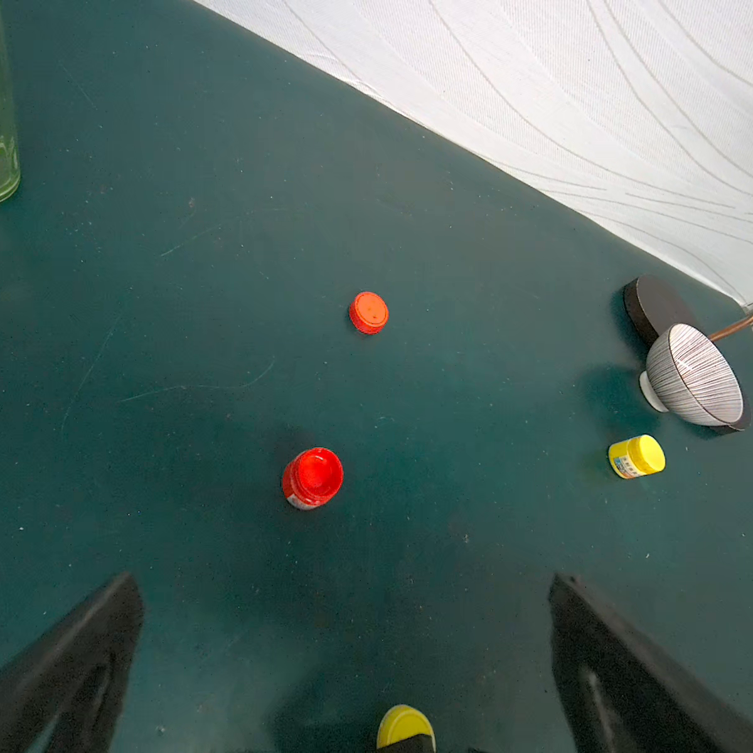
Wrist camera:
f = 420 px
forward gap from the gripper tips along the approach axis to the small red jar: 139 mm.
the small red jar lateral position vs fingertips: Left 23 mm.
